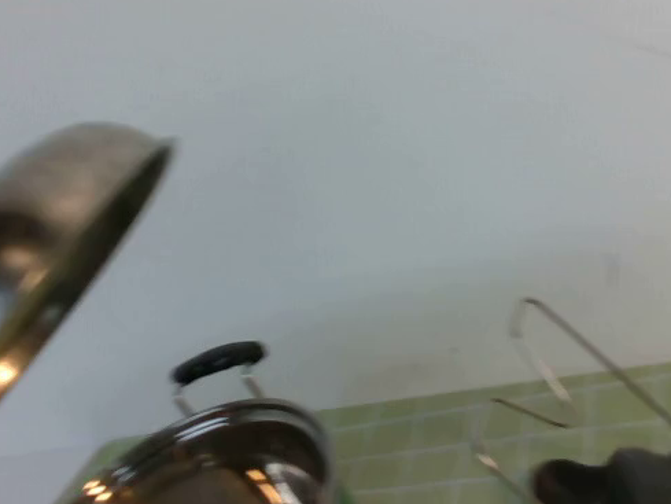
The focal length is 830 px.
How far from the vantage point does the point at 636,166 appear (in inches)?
21.50

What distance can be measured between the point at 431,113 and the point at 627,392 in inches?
9.81

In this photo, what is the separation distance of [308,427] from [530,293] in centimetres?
22.0

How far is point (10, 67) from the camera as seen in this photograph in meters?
0.646

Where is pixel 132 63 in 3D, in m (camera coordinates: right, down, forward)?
(-0.146, -0.135, 0.609)

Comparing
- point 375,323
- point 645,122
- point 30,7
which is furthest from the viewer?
point 375,323

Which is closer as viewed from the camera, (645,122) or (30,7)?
(645,122)

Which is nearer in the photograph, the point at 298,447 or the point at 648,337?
the point at 298,447

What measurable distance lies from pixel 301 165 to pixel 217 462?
0.225 m

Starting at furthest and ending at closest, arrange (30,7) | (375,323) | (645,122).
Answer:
(375,323) > (30,7) > (645,122)

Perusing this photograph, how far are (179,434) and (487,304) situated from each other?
0.832 feet

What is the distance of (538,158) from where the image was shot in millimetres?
562

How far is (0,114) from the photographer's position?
2.214 ft

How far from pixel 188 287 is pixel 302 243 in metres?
0.129

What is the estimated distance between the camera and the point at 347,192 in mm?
622

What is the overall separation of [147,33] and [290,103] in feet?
0.363

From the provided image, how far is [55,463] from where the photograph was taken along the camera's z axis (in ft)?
2.967

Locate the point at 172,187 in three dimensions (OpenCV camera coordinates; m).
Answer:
(-0.130, -0.051, 0.666)

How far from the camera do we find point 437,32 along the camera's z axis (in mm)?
529

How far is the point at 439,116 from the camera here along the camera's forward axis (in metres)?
0.562

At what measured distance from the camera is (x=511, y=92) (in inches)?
21.24

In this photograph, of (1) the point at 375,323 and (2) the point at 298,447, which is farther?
(1) the point at 375,323

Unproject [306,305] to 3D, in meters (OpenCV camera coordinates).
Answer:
(-0.025, 0.046, 0.704)
